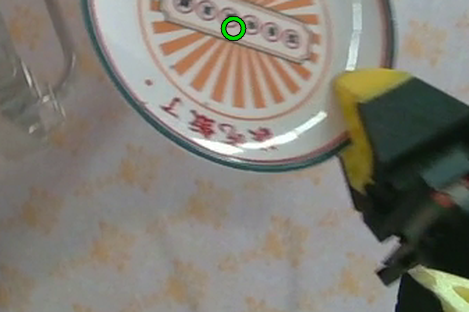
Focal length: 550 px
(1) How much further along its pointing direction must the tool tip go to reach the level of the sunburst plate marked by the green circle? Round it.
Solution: The sunburst plate marked by the green circle: 21 cm.
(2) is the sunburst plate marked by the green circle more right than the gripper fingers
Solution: yep
